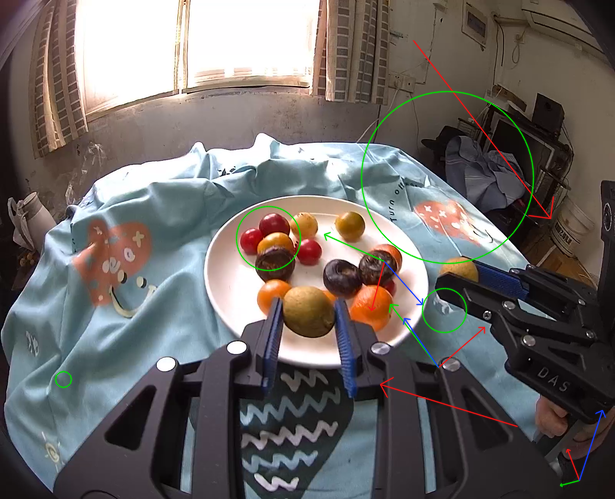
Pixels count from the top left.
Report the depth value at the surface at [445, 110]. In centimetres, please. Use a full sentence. The surface at [445, 110] is at a depth of 104.8cm.
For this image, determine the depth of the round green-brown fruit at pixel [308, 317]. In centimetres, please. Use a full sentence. The round green-brown fruit at pixel [308, 317] lies at roughly 11.3cm from the camera.
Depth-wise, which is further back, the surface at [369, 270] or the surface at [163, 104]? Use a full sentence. Between the surface at [369, 270] and the surface at [163, 104], the one lying at greater depth is the surface at [163, 104].
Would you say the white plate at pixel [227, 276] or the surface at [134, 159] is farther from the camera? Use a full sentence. Given the white plate at pixel [227, 276] and the surface at [134, 159], the farther one from the lens is the surface at [134, 159].
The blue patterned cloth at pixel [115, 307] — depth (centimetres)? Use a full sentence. In this image, the depth of the blue patterned cloth at pixel [115, 307] is roughly 20.6cm.
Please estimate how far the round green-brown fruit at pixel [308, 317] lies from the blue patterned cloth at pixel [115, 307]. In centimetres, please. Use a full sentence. distance from the round green-brown fruit at pixel [308, 317] to the blue patterned cloth at pixel [115, 307] is roughly 25.2cm
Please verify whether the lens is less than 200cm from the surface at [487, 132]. Yep.
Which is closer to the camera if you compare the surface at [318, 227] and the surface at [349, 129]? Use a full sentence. Between the surface at [318, 227] and the surface at [349, 129], the one closer to the camera is the surface at [318, 227].
